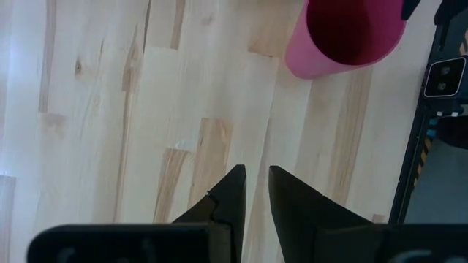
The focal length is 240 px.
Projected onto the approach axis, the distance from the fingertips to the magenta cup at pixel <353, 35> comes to 15.7 centimetres.
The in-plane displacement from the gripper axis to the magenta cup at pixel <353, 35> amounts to 10.6 centimetres to the right and 6.8 centimetres up.
